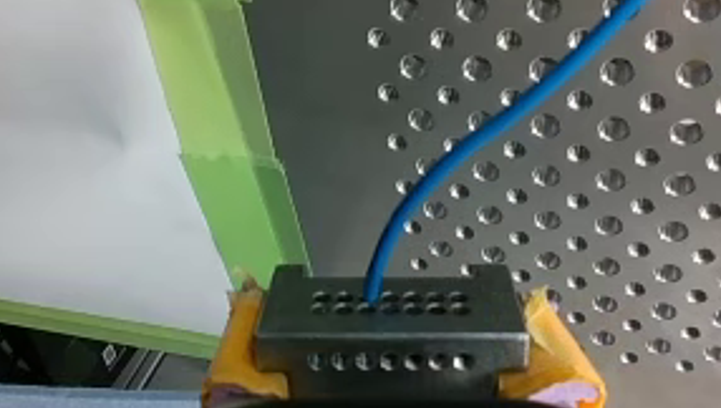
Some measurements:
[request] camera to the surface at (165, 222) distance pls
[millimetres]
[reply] 341 millimetres.
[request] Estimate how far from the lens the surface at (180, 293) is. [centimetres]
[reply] 37.9 centimetres.
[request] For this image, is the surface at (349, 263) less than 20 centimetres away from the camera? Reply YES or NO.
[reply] NO.
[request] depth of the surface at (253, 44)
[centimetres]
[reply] 25.4 centimetres.
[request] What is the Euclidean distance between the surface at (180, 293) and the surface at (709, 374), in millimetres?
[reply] 242 millimetres.
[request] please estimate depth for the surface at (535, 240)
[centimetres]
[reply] 27.2 centimetres.
